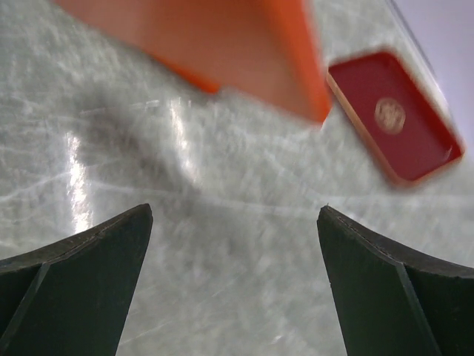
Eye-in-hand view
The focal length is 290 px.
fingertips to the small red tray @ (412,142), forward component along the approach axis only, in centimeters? approximately 27cm
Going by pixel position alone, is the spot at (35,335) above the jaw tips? no
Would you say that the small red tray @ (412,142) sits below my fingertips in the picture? no
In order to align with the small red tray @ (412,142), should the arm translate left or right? right
